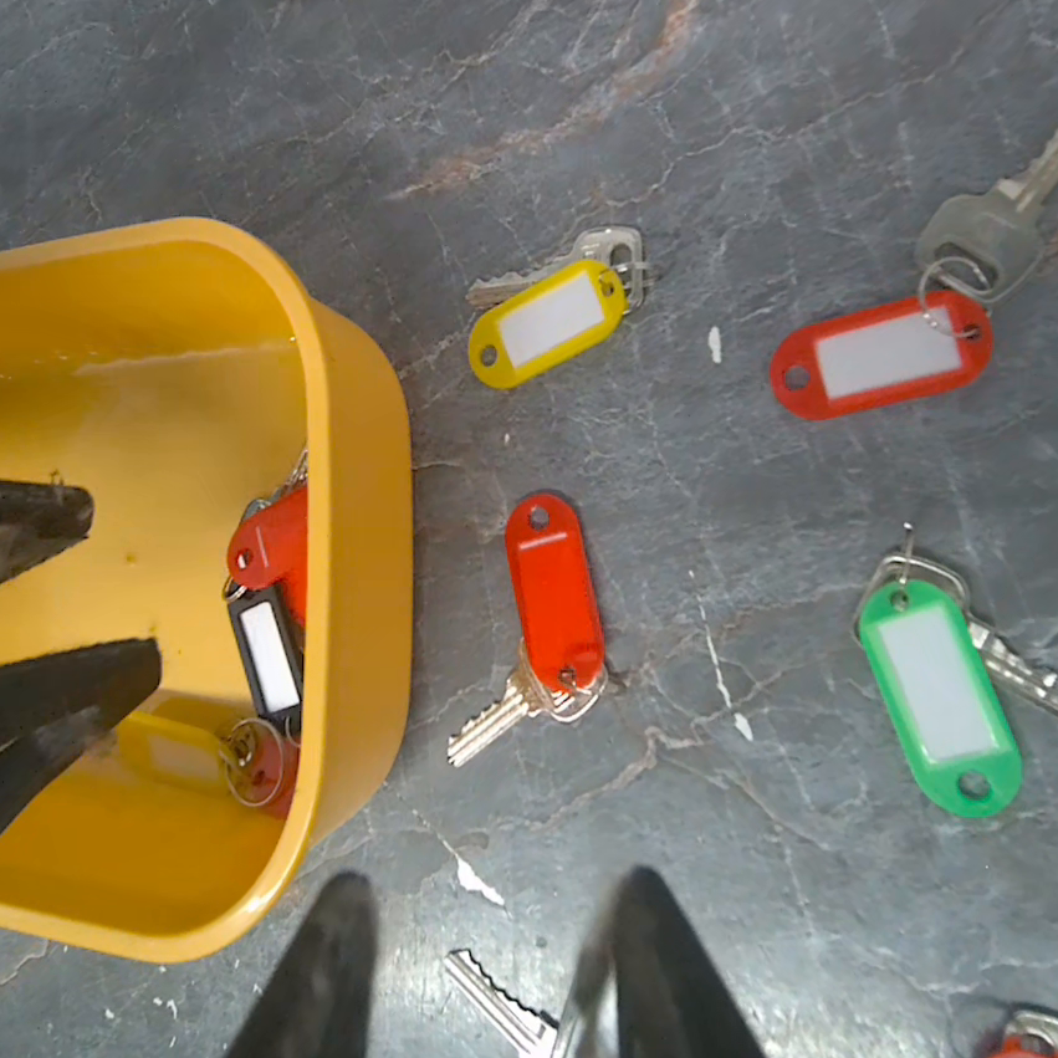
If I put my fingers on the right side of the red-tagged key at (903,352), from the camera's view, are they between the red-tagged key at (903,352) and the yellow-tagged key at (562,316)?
No.
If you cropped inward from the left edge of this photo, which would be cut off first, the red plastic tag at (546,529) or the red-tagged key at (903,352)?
The red plastic tag.
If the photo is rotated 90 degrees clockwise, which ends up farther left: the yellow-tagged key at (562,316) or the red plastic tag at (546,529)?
The red plastic tag.
